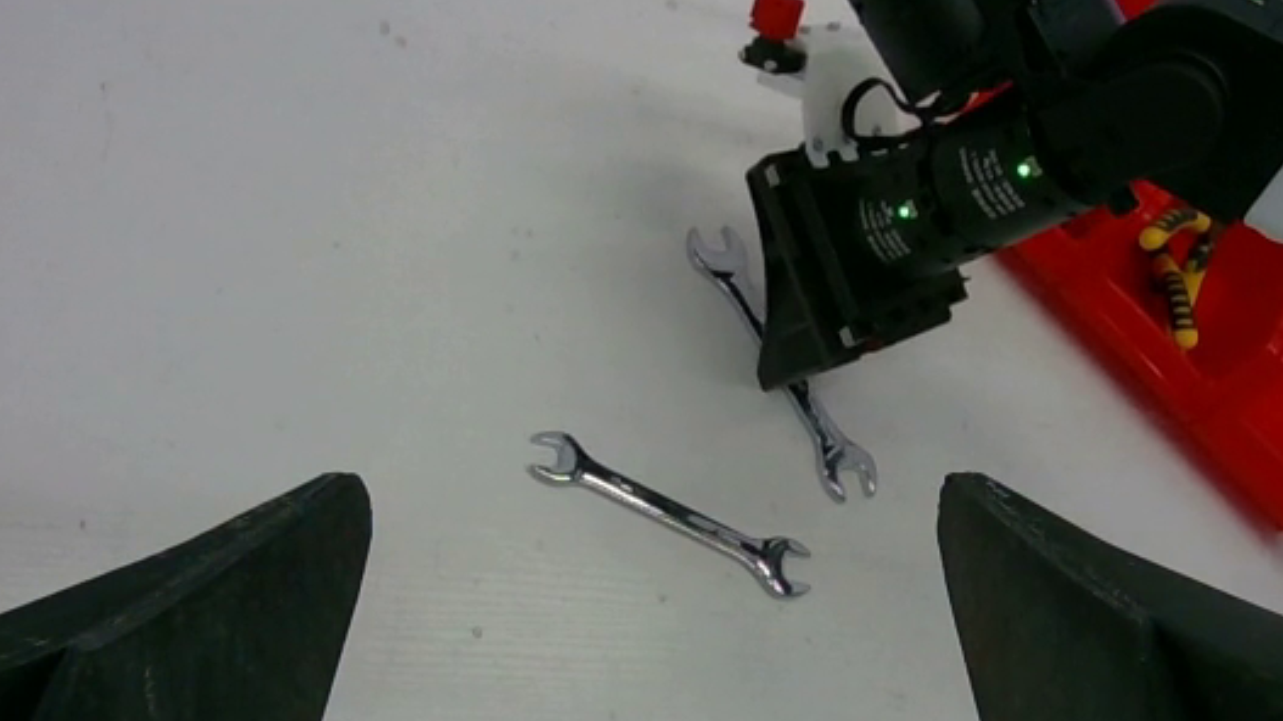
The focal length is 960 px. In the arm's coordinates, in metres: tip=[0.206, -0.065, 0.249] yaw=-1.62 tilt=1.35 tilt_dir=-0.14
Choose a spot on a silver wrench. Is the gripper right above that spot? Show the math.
Silver wrench: at (765, 556)
Going straight down, the gripper lands at: (420, 702)
Error right in the image ≈ 0.151 m
Error up in the image ≈ 0.076 m
Image right, in the arm's axes = (cos(yaw), sin(yaw)) = (cos(-1.62), sin(-1.62)) = (-0.049, -0.999)
Image up, in the arm's axes = (-sin(yaw), cos(yaw)) = (0.999, -0.049)
Move = error right × image right + error up × image up = 0.151 × (-0.049, -0.999) + 0.076 × (0.999, -0.049) = (0.069, -0.155) m
New position = tip + move = (0.206, -0.065) + (0.069, -0.155) = (0.275, -0.220) m
Distance to move = √(0.069² + (-0.155)²) = 0.170 m
Lined up (within 0.02 m)? 0.170 ≥ 0.02, so no
